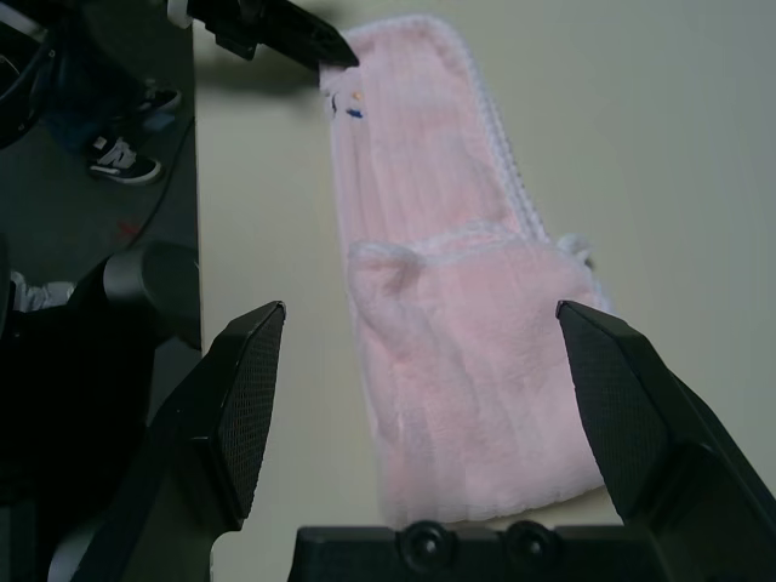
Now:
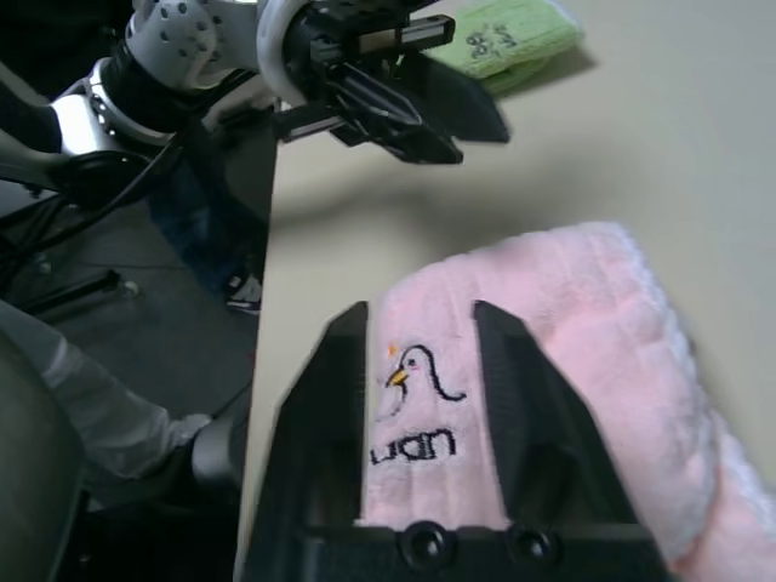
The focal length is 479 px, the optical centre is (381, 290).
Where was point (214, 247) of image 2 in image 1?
[74, 99]
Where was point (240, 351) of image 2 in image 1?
[108, 220]
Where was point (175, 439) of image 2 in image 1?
[36, 305]
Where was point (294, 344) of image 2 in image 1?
[238, 163]
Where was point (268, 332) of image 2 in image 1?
[211, 153]
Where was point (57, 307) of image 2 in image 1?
out of view
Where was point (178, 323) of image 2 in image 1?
[26, 185]
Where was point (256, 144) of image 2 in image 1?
out of view
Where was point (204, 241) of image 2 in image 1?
[62, 90]
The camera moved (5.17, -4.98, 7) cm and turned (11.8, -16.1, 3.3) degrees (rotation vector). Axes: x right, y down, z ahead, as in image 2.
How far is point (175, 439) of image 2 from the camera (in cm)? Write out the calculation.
Same point in image 1: (36, 305)
Lens distortion: small
Corrected for the turn = (36, 305) rotated by (-11.8, 16.1, -3.3) degrees = (207, 411)
Disparity in x = 207 - 175 = 32 px
Pixels from centre = 207 - 381 = -174 px
Depth = (focal length * move right - pixels from centre * move ahead) / disparity = (479 * 5.17 - (-174) * 7) / 32 = (2476.43 - (-1218)) / 32 = 3694.43 / 32 = 115.5 cm
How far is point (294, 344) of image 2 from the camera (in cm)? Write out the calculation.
Same point in image 1: (238, 163)
Lens distortion: small
Corrected for the turn = (238, 163) rotated by (-11.8, 16.1, -3.3) degrees = (375, 272)
Disparity in x = 375 - 294 = 81 px
Pixels from centre = 375 - 381 = -6 px
Depth = (focal length * move right - pixels from centre * move ahead) / disparity = (479 * 5.17 - (-6) * 7) / 81 = (2476.43 - (-42)) / 81 = 2518.43 / 81 = 31.1 cm
